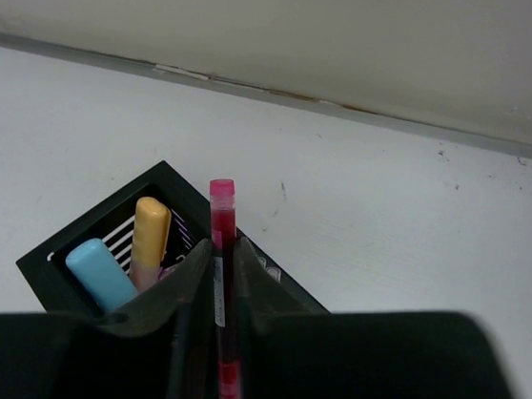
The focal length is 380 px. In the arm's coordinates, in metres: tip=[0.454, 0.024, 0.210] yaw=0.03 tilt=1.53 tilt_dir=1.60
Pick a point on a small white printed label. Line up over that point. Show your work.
Small white printed label: pixel (218, 262)
Spot straight below the gripper: (225, 247)
Gap right in the picture: about -0.002 m
Gap up in the picture: about -0.010 m
Picture right, in the arm's axes = (cos(yaw), sin(yaw)) = (cos(0.03), sin(0.03)) = (1.000, 0.030)
Picture up, in the arm's axes = (-sin(yaw), cos(yaw)) = (-0.030, 1.000)
Move = gap right * picture right + gap up * picture up = -0.002 * (1.000, 0.030) + (-0.010) * (-0.030, 1.000) = (-0.002, -0.010) m
Target = tip + move = (0.454, 0.024) + (-0.002, -0.010) = (0.452, 0.014) m
Distance to move = sqrt((-0.002)^2 + (-0.010)^2) = 0.010 m
Lined up to begin with (within 0.02 m)? 0.010 < 0.02, so yes
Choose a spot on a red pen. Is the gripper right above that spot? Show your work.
Red pen: pixel (222, 188)
Spot straight below the gripper: (225, 247)
Gap right in the picture: about 0.000 m
Gap up in the picture: about 0.012 m
Picture right, in the arm's axes = (cos(yaw), sin(yaw)) = (cos(0.03), sin(0.03)) = (1.000, 0.030)
Picture up, in the arm's axes = (-sin(yaw), cos(yaw)) = (-0.030, 1.000)
Move = gap right * picture right + gap up * picture up = 0.000 * (1.000, 0.030) + 0.012 * (-0.030, 1.000) = (0.000, 0.012) m
Target = tip + move = (0.454, 0.024) + (0.000, 0.012) = (0.454, 0.036) m
Distance to move = sqrt(0.000^2 + 0.012^2) = 0.012 m
Lined up (within 0.02 m)? 0.012 < 0.02, so yes
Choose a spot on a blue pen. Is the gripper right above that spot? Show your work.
Blue pen: pixel (93, 264)
Spot straight below the gripper: (225, 247)
Gap right in the picture: about -0.079 m
Gap up in the picture: about 0.025 m, after correcting for the viewing angle (in raw pixels, the point is below the landing spot)
Picture right, in the arm's axes = (cos(yaw), sin(yaw)) = (cos(0.03), sin(0.03)) = (1.000, 0.030)
Picture up, in the arm's axes = (-sin(yaw), cos(yaw)) = (-0.030, 1.000)
Move = gap right * picture right + gap up * picture up = -0.079 * (1.000, 0.030) + 0.025 * (-0.030, 1.000) = (-0.080, 0.023) m
Target = tip + move = (0.454, 0.024) + (-0.080, 0.023) = (0.374, 0.047) m
Distance to move = sqrt((-0.080)^2 + 0.023^2) = 0.083 m
Lined up (within 0.02 m)? 0.083 >= 0.02, so no
